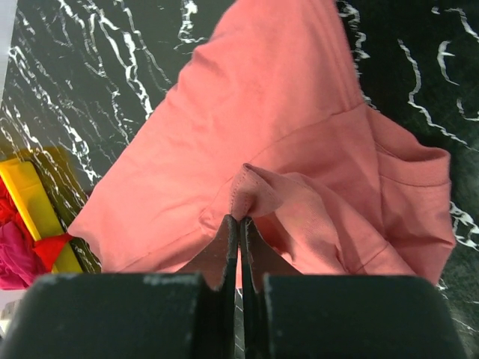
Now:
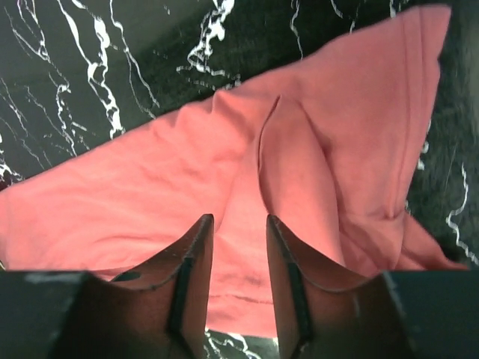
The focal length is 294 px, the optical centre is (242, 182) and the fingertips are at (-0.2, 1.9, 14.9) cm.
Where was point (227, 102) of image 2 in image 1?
[202, 54]
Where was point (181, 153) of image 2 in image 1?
[188, 113]
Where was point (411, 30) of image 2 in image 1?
out of view
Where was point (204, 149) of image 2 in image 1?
[200, 103]
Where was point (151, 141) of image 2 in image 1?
[168, 111]
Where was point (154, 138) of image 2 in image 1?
[169, 107]
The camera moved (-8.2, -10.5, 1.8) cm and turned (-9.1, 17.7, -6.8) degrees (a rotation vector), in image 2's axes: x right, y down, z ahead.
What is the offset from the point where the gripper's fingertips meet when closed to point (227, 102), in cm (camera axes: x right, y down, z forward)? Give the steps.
Same point in image 1: (202, 54)
Lens distortion: small
With the camera's turn undone = (202, 54) rotated by (9.1, -17.7, 6.8) degrees = (116, -33)
Disparity in y = -33 - 102 = -135 px
Pixels from centre = -33 - 182 = -215 px
Depth = (focal length · move down - pixels from centre · move ahead) / disparity = (294 · (-10.5) - (-215) · 1.8) / (-135) = (-3087 - (-387)) / (-135) = -2700 / (-135) = 20.0 cm
Right of the camera = (x - centre x) · depth / focal length = (227 - 242) · 20.0 / 294 = -1.0 cm
Down from the camera = (y - centre y) · depth / focal length = (102 - 182) · 20.0 / 294 = -5.4 cm
From the fingertips = (right, down, depth) - fingertips = (-1.0, -5.4, 20.0) - (-0.2, 1.9, 14.9) = (-0.8, -7.3, 5.1) cm
Is that point where the fingertips would close? no
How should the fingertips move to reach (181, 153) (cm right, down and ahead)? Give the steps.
Same point in image 1: (188, 113)
Lens distortion: small
With the camera's turn undone = (188, 113) rotated by (9.1, -17.7, 6.8) degrees = (92, 37)
Disparity in y = 37 - 153 = -116 px
Pixels from centre = 37 - 182 = -145 px
Depth = (focal length · move down - pixels from centre · move ahead) / disparity = (294 · (-10.5) - (-145) · 1.8) / (-116) = (-3087 - (-261)) / (-116) = -2826 / (-116) = 24.4 cm
Right of the camera = (x - centre x) · depth / focal length = (181 - 242) · 24.4 / 294 = -5.1 cm
Down from the camera = (y - centre y) · depth / focal length = (153 - 182) · 24.4 / 294 = -2.4 cm
From the fingertips = (right, down, depth) - fingertips = (-5.1, -2.4, 24.4) - (-0.2, 1.9, 14.9) = (-4.9, -4.3, 9.5) cm
Is that point where the fingertips would close? no
